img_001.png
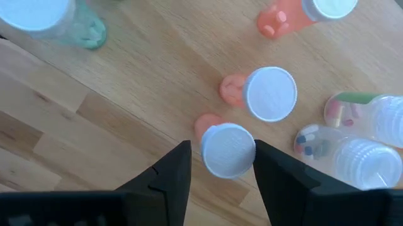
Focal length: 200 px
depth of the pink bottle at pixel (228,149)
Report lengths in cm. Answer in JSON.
{"result_cm": 9}
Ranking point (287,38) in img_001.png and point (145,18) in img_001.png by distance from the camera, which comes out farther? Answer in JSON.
{"result": "point (287,38) in img_001.png"}
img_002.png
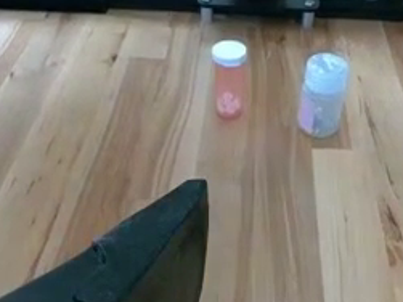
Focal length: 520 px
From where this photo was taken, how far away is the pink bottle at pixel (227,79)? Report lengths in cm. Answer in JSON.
{"result_cm": 40}
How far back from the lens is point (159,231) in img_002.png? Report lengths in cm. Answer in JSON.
{"result_cm": 8}
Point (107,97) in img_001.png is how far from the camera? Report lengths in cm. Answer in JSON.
{"result_cm": 14}
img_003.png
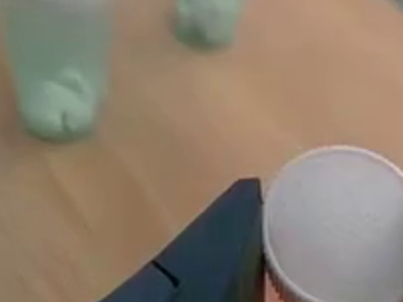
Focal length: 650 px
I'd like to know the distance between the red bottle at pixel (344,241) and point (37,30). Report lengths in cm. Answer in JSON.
{"result_cm": 9}
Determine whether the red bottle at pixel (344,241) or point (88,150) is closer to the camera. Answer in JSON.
{"result": "red bottle at pixel (344,241)"}
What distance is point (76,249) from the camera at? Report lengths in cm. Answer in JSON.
{"result_cm": 17}
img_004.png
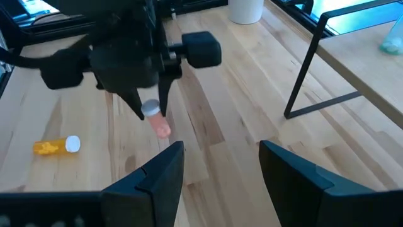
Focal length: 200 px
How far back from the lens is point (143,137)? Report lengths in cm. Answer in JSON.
{"result_cm": 34}
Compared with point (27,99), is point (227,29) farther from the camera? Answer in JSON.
{"result": true}
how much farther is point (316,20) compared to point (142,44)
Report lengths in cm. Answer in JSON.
{"result_cm": 36}
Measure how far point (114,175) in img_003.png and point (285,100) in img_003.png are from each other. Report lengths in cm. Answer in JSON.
{"result_cm": 6}
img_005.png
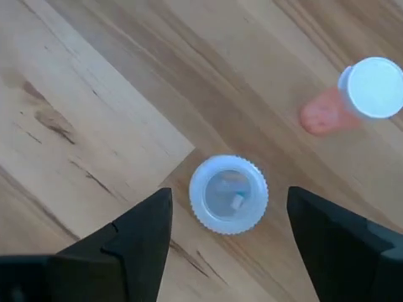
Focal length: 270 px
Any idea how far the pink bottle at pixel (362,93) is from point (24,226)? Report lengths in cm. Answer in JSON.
{"result_cm": 19}
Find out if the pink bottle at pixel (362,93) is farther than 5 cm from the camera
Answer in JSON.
{"result": true}
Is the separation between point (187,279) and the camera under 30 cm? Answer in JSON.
{"result": true}
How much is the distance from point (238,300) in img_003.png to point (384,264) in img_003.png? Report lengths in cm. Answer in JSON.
{"result_cm": 2}
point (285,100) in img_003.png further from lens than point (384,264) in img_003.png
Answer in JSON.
{"result": true}
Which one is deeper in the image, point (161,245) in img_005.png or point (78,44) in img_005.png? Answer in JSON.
{"result": "point (78,44) in img_005.png"}
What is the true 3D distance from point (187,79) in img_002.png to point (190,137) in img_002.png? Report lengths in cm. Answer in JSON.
{"result_cm": 8}
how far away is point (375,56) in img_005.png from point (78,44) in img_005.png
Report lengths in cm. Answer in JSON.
{"result_cm": 19}
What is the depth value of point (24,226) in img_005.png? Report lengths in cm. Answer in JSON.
{"result_cm": 16}
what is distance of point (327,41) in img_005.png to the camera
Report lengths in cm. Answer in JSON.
{"result_cm": 18}
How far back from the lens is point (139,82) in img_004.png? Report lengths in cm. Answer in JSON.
{"result_cm": 18}
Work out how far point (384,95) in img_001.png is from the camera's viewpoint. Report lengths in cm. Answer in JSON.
{"result_cm": 13}
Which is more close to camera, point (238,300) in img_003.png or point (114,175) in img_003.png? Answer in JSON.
{"result": "point (238,300) in img_003.png"}
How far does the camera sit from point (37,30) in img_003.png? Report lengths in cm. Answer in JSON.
{"result_cm": 15}
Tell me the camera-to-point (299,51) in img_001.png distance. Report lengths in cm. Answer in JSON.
{"result_cm": 16}
